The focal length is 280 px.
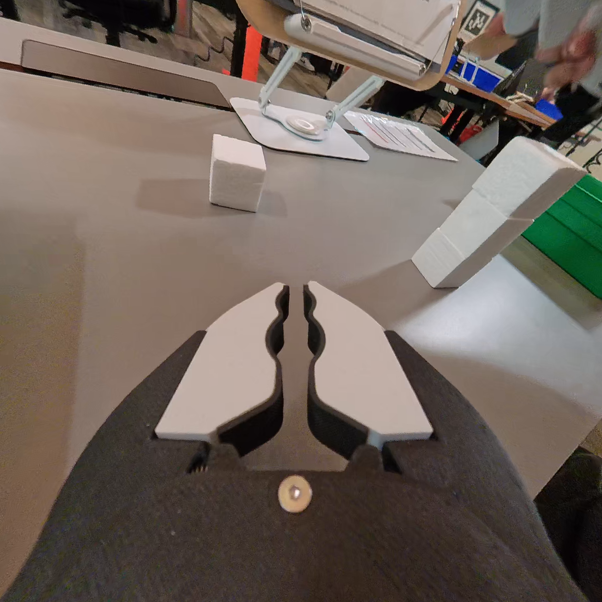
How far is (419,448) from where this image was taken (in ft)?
0.200

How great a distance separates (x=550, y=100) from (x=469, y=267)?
13.615ft

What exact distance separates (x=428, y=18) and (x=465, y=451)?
1.733 ft

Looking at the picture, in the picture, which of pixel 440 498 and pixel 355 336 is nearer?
pixel 440 498

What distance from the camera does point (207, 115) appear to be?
1.353ft

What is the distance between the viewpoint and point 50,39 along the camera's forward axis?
0.402m

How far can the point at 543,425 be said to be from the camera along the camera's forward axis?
0.242 metres

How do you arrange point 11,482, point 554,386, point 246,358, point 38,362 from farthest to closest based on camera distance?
point 554,386 > point 38,362 > point 11,482 > point 246,358

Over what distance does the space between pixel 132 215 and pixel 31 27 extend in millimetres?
435

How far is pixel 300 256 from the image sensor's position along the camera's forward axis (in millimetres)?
279

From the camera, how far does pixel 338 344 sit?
8.9 cm

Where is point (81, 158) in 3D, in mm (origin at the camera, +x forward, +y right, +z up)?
(264, -208, 135)

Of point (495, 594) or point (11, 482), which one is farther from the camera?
point (11, 482)

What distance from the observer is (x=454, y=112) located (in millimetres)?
2749

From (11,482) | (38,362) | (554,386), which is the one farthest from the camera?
(554,386)

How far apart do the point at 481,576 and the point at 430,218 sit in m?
0.472

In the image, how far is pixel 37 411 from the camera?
137 millimetres

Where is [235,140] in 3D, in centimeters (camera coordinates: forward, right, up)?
(28.2, -6.6, 16.2)

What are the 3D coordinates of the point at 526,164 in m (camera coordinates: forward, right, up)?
(0.233, 0.187, 0.113)

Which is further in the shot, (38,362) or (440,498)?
(38,362)

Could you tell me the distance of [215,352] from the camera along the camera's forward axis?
0.085m

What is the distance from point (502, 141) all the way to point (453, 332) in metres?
3.745

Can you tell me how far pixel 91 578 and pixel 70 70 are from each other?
53.8cm
